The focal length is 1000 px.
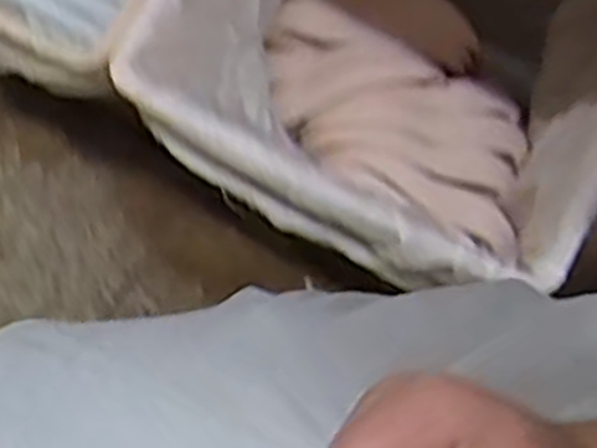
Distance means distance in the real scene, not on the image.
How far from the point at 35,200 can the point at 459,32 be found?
0.641 meters

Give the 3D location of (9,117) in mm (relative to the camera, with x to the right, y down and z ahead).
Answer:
(-439, -162, 1497)

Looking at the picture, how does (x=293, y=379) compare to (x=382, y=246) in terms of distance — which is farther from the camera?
(x=382, y=246)

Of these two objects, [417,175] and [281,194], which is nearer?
[281,194]

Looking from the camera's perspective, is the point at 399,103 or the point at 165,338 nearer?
the point at 165,338

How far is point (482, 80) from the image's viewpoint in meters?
1.297

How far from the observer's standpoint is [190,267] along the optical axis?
1446 millimetres

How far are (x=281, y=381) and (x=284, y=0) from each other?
2.646 feet

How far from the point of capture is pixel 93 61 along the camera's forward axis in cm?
98.4

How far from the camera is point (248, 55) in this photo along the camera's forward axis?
1116 mm

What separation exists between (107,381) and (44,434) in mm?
46

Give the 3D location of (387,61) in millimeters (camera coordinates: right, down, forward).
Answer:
(112, -204, 1251)

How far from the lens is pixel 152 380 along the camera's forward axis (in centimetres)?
54.7

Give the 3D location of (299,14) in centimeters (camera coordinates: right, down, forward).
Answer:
(0.2, -26.1, 123.6)

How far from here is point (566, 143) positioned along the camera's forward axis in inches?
37.65

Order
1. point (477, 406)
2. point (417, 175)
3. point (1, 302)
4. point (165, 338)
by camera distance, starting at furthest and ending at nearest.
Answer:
1. point (1, 302)
2. point (417, 175)
3. point (165, 338)
4. point (477, 406)

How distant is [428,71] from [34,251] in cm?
60.7

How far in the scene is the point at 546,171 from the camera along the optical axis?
0.988 meters

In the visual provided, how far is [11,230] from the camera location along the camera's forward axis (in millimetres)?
1419

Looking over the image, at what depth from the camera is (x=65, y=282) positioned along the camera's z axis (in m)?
1.405

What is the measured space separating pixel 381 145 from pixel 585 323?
54.6cm

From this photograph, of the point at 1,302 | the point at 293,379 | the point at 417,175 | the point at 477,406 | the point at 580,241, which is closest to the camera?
the point at 477,406

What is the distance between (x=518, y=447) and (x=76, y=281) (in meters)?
1.174
